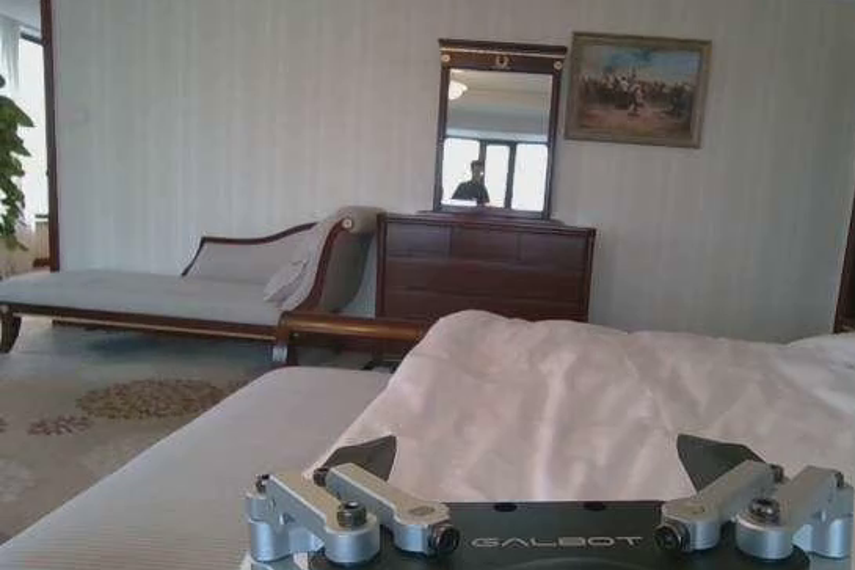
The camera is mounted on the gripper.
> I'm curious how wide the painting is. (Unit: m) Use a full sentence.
Side to side, the width of the painting is about 0.79 m.
